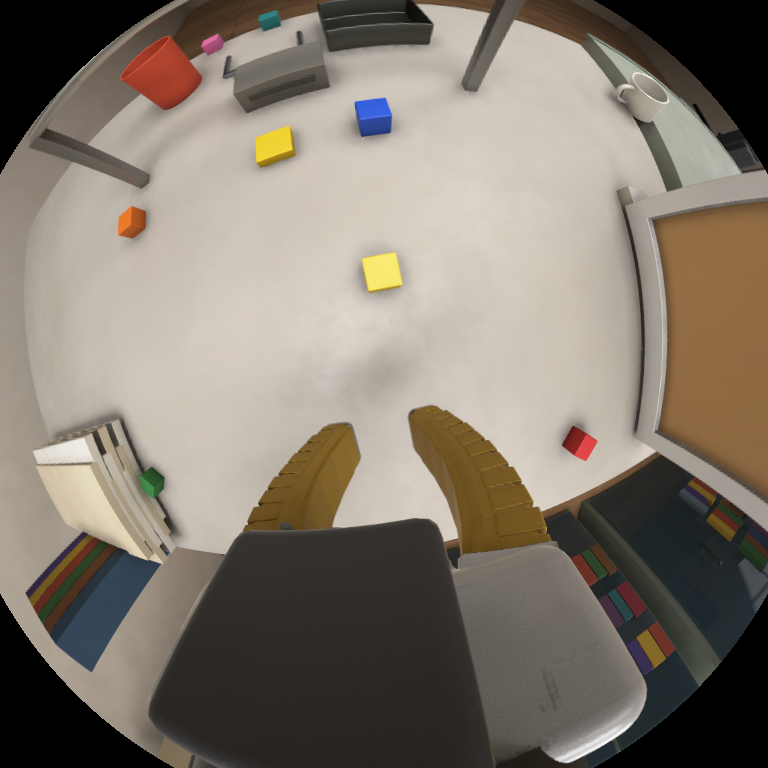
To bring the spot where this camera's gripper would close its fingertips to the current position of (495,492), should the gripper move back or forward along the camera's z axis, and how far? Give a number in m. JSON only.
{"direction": "back", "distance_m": 0.094}

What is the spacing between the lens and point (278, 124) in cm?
19.9

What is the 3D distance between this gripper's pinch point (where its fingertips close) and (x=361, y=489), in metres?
0.186

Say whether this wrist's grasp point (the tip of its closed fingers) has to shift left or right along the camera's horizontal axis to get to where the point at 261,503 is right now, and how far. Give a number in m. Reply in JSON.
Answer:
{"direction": "left", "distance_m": 0.048}

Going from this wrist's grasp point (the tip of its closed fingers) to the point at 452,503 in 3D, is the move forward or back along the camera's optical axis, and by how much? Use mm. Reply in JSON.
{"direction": "back", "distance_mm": 70}

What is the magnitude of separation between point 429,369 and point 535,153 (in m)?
0.335

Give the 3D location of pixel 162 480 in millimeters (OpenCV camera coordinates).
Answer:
(-372, 162, 311)

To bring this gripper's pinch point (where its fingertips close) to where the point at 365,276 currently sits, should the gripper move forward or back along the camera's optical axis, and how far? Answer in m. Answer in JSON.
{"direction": "forward", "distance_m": 0.070}

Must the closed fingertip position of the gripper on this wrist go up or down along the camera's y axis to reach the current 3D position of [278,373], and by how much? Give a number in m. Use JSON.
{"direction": "up", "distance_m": 0.046}

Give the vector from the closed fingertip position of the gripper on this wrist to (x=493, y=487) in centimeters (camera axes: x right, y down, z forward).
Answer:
(3.6, -0.1, -9.0)

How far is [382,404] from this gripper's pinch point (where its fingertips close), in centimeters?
12.6

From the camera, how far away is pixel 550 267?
254 millimetres

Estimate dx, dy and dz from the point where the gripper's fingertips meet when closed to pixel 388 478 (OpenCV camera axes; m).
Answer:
(0.006, 0.084, 0.150)

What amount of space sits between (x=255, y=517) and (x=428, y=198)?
310 mm

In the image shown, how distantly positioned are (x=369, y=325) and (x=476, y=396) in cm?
14.5

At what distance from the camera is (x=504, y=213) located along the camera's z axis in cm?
23.9

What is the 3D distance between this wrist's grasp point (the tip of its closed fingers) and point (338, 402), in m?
0.135

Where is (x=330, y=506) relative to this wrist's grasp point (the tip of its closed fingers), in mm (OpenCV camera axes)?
(-25, 24, -52)

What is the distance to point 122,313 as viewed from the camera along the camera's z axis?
0.822 ft

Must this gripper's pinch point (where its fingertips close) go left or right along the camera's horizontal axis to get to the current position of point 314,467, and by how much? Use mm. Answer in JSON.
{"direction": "left", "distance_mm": 32}
